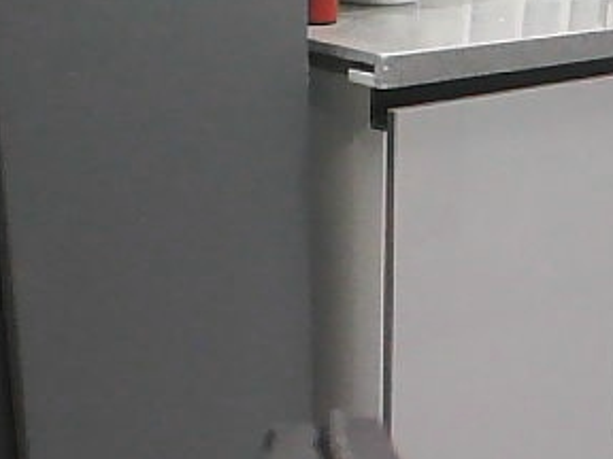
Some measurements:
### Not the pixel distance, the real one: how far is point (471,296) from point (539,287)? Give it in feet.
0.5 feet.

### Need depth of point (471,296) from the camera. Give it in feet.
4.7 feet.

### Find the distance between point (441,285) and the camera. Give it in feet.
4.5 feet.

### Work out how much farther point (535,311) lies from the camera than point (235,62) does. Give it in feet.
1.9 feet.

